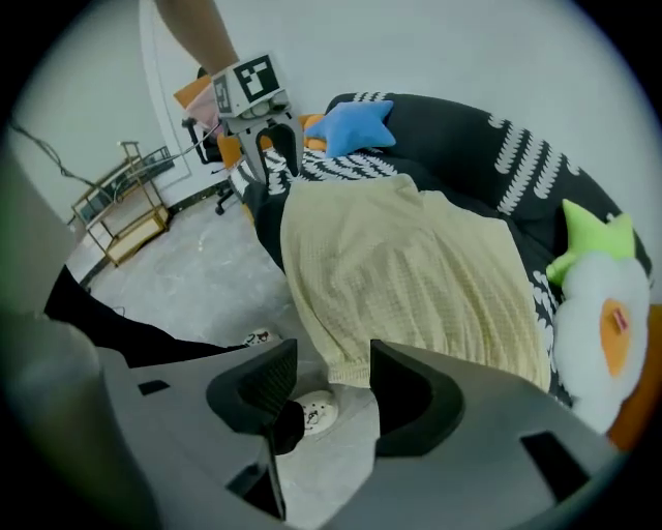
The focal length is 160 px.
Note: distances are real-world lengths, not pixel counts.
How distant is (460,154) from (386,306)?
0.546 m

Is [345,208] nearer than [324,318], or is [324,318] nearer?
[324,318]

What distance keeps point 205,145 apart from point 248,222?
0.619 m

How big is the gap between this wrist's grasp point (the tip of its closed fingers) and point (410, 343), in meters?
0.087

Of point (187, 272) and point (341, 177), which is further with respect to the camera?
point (187, 272)

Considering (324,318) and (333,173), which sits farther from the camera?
(333,173)

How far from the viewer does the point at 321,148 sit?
0.549 m

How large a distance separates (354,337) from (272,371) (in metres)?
0.099

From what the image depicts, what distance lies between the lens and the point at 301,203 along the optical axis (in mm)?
289

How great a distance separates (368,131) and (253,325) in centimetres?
79.5

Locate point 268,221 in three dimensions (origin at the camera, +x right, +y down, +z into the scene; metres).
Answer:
(-0.124, -0.090, 0.291)

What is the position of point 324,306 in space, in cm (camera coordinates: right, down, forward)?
(-0.8, 4.5, 17.2)

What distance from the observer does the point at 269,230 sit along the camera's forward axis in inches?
11.18

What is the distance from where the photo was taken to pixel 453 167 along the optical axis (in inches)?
14.55

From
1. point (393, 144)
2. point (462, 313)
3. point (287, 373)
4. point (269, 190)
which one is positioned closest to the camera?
point (287, 373)

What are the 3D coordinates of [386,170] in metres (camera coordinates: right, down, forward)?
(0.166, -0.291, 0.416)

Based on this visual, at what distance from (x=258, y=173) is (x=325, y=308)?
231 mm

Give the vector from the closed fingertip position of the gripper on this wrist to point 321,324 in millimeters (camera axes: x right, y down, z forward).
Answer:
(-4, 10, 59)

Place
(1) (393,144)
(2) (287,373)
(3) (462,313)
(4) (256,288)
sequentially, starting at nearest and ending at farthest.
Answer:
(2) (287,373)
(3) (462,313)
(1) (393,144)
(4) (256,288)

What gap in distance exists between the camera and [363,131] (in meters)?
0.432

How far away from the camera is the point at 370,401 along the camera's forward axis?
37.1cm

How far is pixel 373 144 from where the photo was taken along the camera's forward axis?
0.452 m

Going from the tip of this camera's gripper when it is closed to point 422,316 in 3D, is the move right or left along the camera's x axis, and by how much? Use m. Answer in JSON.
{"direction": "right", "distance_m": 0.101}

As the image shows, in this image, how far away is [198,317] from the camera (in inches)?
21.31

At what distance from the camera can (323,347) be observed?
15.7 cm

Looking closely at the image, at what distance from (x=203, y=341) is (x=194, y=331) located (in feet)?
0.238

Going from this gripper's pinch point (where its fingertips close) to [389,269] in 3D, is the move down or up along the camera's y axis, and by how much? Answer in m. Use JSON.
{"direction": "up", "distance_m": 0.049}
